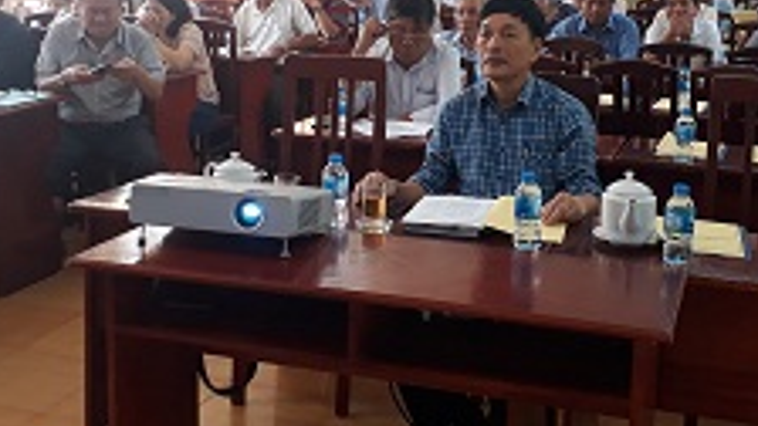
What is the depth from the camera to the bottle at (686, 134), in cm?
339.3
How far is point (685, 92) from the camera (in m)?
4.550
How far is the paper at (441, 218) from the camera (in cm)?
255.6
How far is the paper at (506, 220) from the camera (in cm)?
261.2
